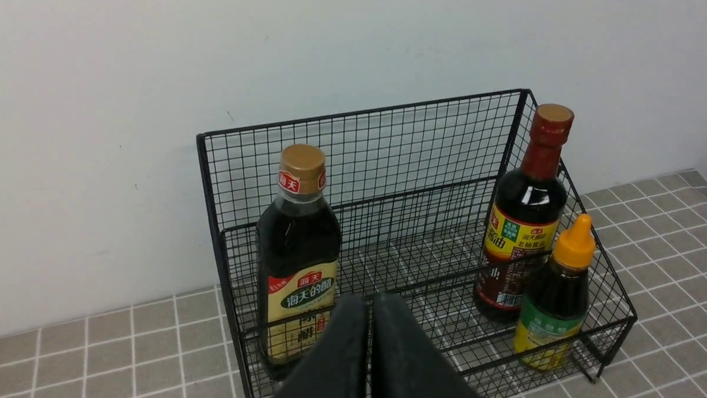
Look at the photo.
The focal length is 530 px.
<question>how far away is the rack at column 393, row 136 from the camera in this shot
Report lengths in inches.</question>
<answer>24.0 in</answer>
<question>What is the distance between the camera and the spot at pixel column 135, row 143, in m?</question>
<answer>0.504 m</answer>
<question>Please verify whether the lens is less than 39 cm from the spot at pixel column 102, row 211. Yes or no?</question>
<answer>no</answer>
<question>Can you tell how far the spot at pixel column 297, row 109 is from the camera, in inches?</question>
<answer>21.5 in</answer>
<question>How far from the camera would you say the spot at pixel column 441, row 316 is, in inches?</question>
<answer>25.3 in</answer>
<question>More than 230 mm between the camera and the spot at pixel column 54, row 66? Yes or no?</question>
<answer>yes</answer>
